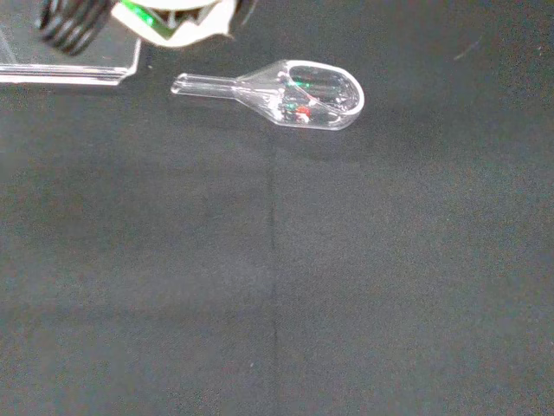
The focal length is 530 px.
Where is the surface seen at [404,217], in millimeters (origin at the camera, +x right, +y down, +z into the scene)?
(67, 5, 281)

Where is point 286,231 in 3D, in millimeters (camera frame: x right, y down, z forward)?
(3, 12, 272)

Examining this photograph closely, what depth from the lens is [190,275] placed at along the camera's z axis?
25.7cm

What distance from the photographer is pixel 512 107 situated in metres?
0.326

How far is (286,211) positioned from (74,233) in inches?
4.19

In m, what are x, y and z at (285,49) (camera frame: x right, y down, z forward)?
(0.004, -0.101, 0.337)

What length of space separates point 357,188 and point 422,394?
0.109m

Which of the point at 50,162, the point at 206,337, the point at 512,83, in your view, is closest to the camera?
the point at 206,337

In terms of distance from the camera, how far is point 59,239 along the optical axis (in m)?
0.262

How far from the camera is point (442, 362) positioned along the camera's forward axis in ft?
0.802

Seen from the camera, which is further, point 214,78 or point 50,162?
point 214,78

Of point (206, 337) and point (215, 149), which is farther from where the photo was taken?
point (215, 149)

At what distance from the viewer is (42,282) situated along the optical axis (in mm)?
250

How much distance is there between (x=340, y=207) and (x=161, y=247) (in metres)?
0.095

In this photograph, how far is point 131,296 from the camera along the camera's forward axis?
25.0 cm

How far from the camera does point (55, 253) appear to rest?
0.847ft

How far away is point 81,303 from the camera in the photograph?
0.246 m

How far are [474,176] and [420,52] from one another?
0.317 ft

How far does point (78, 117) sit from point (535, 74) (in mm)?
282

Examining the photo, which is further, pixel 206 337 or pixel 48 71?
pixel 48 71

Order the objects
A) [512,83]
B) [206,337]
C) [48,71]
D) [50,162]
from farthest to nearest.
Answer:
[512,83]
[48,71]
[50,162]
[206,337]

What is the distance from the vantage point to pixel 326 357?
0.242 m

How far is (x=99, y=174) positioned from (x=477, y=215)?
0.203 meters
